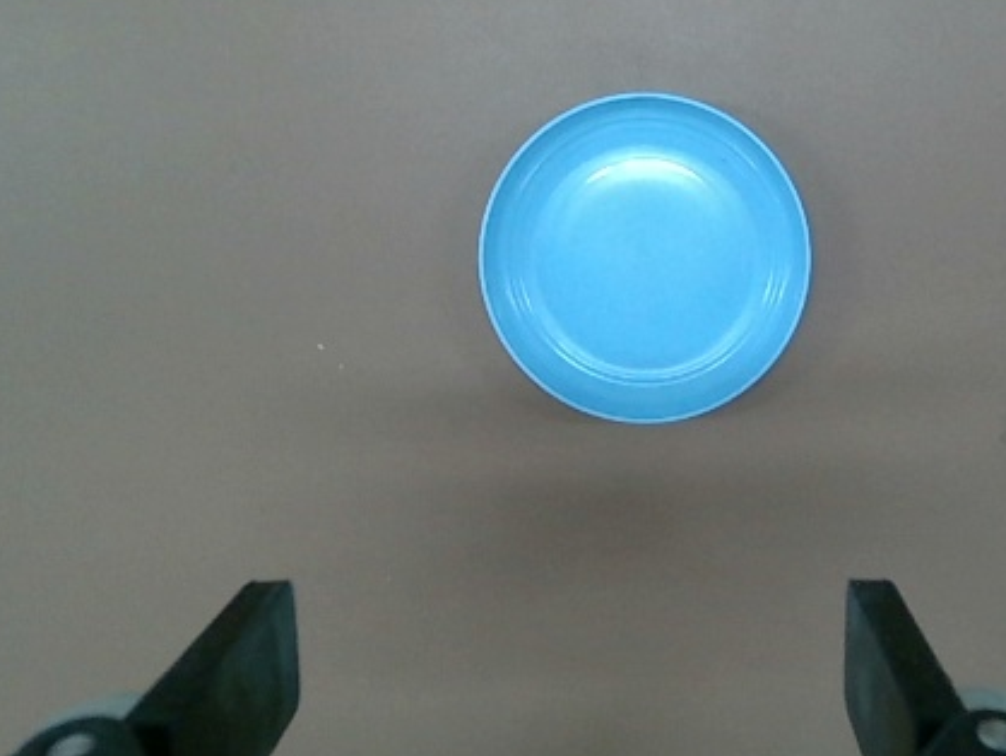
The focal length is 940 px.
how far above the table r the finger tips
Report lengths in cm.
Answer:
I'd estimate 41.9 cm.
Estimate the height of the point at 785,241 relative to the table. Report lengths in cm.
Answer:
Its height is 1.8 cm.
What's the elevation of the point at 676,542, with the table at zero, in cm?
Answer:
Its height is 0.0 cm.
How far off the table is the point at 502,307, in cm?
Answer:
It's 2.2 cm up.
